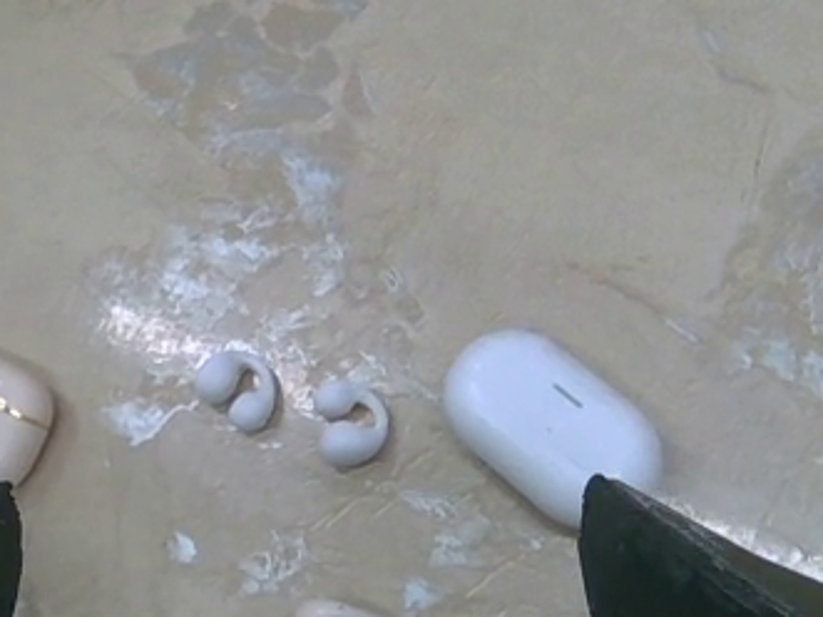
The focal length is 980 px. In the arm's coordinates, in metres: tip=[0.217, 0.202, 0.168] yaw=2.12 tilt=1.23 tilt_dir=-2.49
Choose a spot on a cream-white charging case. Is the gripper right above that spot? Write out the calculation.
Cream-white charging case: pixel (530, 411)
Going straight down, the gripper lands at: (448, 611)
Offset right in the picture: about 0.029 m
Offset up in the picture: about 0.051 m
Picture right, in the arm's axes = (cos(yaw), sin(yaw)) = (cos(2.12), sin(2.12)) = (-0.522, 0.853)
Picture up, in the arm's axes = (-sin(yaw), cos(yaw)) = (-0.853, -0.522)
Move = offset right * picture right + offset up * picture up = 0.029 * (-0.522, 0.853) + 0.051 * (-0.853, -0.522) = (-0.059, -0.002) m
Target = tip + move = (0.217, 0.202) + (-0.059, -0.002) = (0.158, 0.200) m
Length of the move = sqrt((-0.059)^2 + (-0.002)^2) = 0.059 m
Lined up (within 0.02 m)? 0.059 >= 0.02, so no
